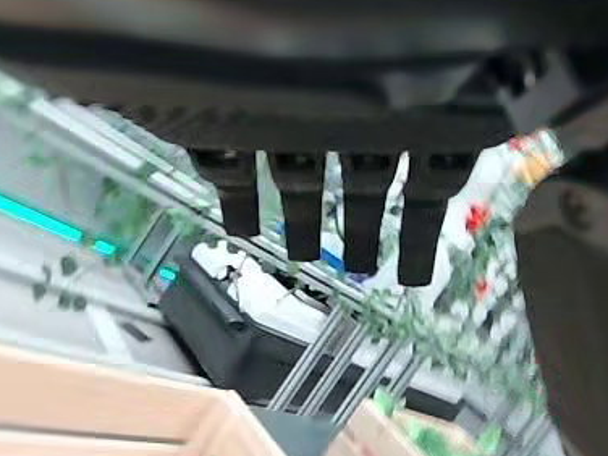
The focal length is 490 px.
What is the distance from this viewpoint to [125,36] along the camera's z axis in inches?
2.15

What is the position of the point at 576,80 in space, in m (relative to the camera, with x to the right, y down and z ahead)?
(0.033, -0.017, 0.061)

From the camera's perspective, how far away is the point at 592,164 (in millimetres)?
65

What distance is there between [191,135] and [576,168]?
5.5 cm

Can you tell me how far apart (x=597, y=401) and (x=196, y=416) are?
409 mm

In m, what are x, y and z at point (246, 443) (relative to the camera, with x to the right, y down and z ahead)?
(-0.052, 0.191, 0.415)

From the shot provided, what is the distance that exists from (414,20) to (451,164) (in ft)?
0.198

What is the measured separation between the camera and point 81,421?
369mm

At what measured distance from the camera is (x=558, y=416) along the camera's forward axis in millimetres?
82

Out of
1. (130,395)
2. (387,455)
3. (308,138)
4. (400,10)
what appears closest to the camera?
(400,10)

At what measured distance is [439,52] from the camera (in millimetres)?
55

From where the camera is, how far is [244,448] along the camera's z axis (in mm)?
414

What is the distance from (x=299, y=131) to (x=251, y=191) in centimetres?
6.7

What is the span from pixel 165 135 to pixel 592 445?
8.5 cm

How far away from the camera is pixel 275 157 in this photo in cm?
12.0

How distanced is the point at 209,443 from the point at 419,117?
1.415 feet

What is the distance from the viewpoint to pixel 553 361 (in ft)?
0.255

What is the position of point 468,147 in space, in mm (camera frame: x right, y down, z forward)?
(25, -12, 76)

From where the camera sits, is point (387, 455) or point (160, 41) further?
point (387, 455)

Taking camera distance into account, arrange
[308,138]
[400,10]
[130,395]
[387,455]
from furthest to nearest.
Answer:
[387,455] > [130,395] > [308,138] > [400,10]

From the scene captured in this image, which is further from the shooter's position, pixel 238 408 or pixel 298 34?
pixel 238 408

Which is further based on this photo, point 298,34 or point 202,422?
point 202,422

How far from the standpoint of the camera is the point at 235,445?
0.420 metres
